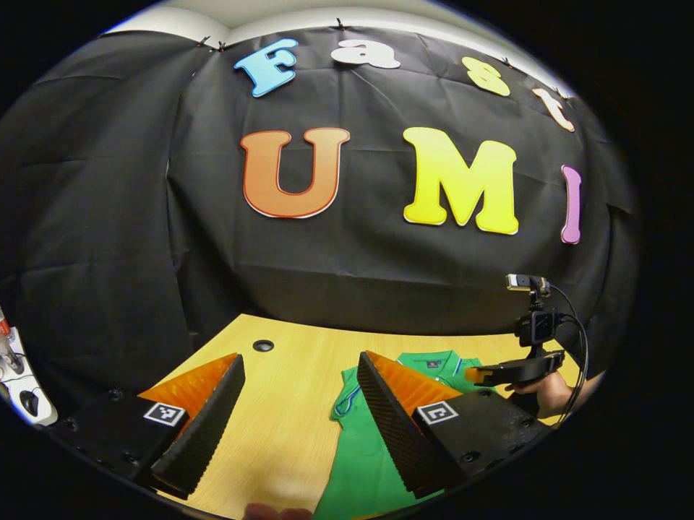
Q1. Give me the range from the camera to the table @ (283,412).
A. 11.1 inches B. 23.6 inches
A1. A. 11.1 inches

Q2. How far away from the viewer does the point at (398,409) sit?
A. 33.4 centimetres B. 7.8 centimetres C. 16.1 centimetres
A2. B. 7.8 centimetres

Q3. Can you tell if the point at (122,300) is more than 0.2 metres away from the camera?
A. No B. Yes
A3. B. Yes

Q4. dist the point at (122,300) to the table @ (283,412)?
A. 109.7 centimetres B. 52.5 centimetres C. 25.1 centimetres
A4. B. 52.5 centimetres

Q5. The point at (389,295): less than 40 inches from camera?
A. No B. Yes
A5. B. Yes

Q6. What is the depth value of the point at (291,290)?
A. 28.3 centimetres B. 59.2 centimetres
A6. B. 59.2 centimetres

